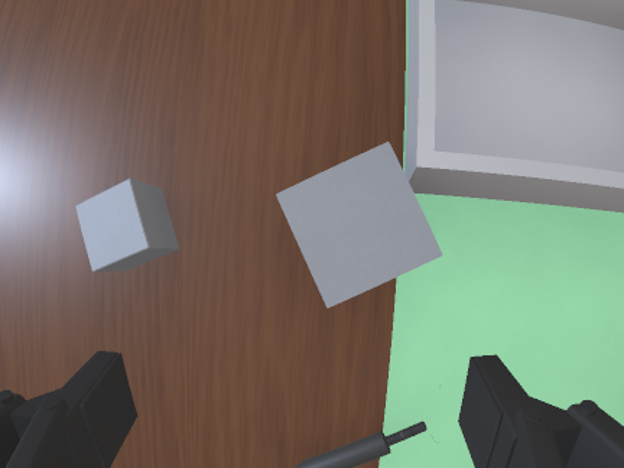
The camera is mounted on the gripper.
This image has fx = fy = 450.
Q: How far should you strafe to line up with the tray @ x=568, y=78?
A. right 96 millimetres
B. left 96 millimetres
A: A. right 96 millimetres
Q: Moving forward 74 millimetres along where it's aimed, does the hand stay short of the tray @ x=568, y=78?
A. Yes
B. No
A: B. No
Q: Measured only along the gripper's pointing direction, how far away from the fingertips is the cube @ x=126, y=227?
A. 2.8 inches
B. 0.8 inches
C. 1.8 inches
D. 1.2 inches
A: B. 0.8 inches
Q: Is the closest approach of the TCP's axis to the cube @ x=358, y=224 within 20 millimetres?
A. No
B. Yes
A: A. No
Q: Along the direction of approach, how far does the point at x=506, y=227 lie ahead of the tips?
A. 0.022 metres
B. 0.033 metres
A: B. 0.033 metres
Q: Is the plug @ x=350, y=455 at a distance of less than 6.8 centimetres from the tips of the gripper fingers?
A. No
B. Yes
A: B. Yes
